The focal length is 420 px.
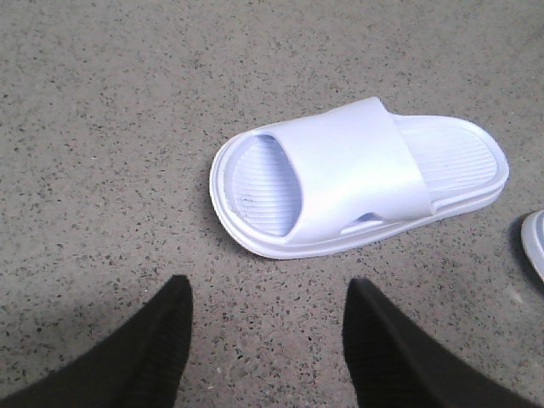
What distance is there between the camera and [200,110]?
306 mm

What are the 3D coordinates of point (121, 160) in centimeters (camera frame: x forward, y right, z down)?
(26.9, -9.7, -1.7)

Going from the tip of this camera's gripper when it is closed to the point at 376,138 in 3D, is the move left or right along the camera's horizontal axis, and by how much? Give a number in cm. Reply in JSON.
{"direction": "right", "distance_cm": 6.5}

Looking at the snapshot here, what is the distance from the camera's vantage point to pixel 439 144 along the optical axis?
1.079 ft

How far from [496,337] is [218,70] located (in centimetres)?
27.6

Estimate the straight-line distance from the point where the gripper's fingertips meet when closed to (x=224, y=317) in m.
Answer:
0.131

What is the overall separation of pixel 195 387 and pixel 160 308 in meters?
0.148

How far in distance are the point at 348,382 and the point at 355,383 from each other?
0.150 meters

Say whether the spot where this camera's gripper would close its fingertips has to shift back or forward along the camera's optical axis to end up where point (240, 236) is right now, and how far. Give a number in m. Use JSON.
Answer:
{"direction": "forward", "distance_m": 0.120}

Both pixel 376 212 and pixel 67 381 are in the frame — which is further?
pixel 376 212

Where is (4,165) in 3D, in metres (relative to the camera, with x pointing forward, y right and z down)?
(0.246, -0.156, -0.013)

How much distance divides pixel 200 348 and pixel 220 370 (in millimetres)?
15

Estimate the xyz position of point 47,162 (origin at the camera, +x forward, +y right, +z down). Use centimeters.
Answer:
(25.4, -13.6, -1.5)

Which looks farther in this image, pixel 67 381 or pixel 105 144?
pixel 105 144

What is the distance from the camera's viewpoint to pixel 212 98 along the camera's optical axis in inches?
12.43

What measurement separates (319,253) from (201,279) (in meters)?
0.074

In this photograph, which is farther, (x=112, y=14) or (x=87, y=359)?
(x=112, y=14)

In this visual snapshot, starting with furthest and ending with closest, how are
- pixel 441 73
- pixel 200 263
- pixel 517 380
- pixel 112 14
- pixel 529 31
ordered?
pixel 529 31 → pixel 441 73 → pixel 112 14 → pixel 517 380 → pixel 200 263

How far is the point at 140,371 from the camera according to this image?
0.232 feet

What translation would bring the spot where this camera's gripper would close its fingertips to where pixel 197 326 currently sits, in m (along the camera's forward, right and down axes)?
(0.115, -0.041, 0.044)

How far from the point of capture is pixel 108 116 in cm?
28.3

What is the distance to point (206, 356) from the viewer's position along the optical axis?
0.225m

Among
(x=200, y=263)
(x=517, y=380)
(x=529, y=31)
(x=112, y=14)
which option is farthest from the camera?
(x=529, y=31)

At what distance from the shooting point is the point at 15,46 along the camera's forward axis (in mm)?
290

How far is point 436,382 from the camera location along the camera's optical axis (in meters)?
0.069

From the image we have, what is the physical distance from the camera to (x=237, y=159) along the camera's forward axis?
0.258 meters

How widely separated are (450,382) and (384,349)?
0.018 metres
